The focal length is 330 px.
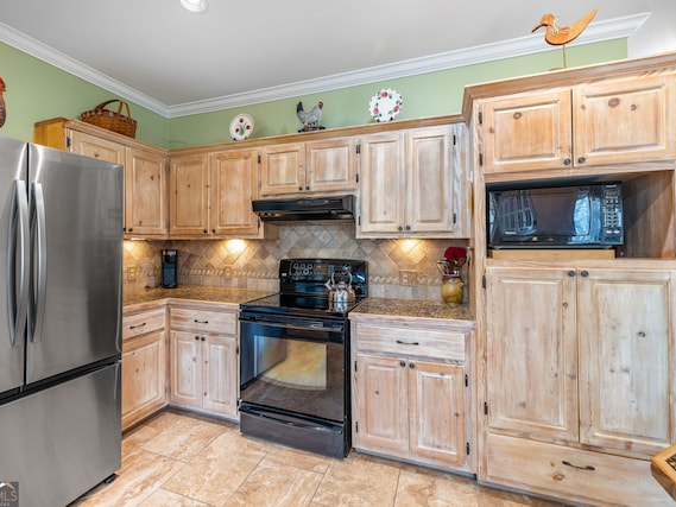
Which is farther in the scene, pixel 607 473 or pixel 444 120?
pixel 444 120

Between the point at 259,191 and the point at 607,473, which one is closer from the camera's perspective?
the point at 607,473

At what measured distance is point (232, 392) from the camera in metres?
2.52

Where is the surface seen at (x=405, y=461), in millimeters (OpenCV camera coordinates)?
(431, 1342, 2156)

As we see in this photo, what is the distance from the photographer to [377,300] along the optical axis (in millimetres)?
2615

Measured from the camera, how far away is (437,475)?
6.75ft

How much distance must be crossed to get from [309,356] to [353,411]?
1.49 ft

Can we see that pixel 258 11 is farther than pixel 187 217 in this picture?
No

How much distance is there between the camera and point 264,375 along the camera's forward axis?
2381mm

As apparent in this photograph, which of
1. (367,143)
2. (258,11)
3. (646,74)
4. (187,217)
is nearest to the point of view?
(646,74)

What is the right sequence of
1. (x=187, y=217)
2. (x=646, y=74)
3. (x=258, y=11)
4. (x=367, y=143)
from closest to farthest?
(x=646, y=74) < (x=258, y=11) < (x=367, y=143) < (x=187, y=217)

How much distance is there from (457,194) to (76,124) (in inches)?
107

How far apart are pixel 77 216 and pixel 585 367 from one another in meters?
2.75

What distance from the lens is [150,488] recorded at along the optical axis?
6.10ft

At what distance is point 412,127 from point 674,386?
6.65ft

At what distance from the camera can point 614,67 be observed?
169 centimetres

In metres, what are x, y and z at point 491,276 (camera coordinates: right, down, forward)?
(0.86, 0.13, 1.91)

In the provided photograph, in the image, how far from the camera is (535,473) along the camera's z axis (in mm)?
1842

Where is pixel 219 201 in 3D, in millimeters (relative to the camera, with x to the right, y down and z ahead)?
(-1078, -472, 2932)

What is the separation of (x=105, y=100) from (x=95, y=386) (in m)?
2.44

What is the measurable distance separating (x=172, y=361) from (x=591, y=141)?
3.20 metres

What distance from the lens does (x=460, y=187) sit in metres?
2.32

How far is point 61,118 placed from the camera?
7.35ft
